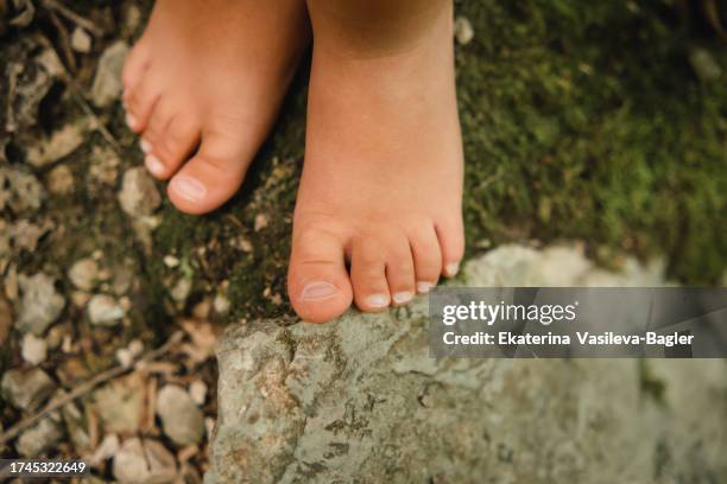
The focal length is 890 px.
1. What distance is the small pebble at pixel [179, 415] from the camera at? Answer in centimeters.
Approximately 35.4cm.
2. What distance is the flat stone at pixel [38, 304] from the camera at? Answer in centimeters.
Approximately 35.4cm.
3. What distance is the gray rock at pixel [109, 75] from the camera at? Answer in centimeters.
Approximately 38.0cm.
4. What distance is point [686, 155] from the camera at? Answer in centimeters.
Approximately 39.7cm.
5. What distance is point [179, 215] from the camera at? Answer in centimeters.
Approximately 36.3cm.
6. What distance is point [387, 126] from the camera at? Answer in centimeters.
Approximately 33.8cm.
